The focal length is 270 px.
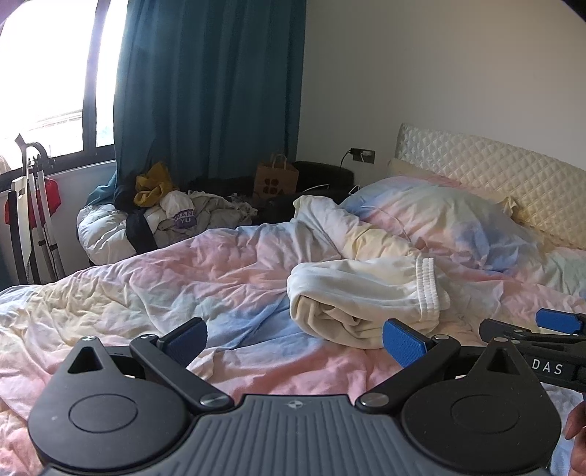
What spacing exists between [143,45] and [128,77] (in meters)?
0.229

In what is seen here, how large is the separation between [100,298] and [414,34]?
1.945 metres

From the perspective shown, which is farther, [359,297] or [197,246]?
[197,246]

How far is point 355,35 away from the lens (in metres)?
1.433

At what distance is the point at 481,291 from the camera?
593 millimetres

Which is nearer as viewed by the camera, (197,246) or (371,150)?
(197,246)

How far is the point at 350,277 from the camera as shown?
1.753 ft

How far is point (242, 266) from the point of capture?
0.729 m

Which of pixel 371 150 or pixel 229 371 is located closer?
pixel 229 371

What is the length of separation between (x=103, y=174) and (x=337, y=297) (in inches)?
64.29

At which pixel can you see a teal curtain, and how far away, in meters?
(209, 92), 1.550 meters

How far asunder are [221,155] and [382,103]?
1145 mm

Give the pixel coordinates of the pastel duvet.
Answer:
(205, 278)

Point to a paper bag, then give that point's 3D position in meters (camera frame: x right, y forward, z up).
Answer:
[275, 179], at (-0.133, 1.844, 0.508)

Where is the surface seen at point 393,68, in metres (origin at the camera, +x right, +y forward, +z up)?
(0.609, 1.329, 1.143)

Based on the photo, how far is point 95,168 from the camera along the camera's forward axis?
130.2cm

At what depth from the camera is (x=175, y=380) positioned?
0.068m

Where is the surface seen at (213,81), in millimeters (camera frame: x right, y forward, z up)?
(-546, 1526, 1156)

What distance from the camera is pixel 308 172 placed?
1907 millimetres

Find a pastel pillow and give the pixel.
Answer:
(451, 220)

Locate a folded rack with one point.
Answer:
[33,205]

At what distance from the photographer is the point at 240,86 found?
65.71 inches

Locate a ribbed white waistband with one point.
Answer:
(428, 285)
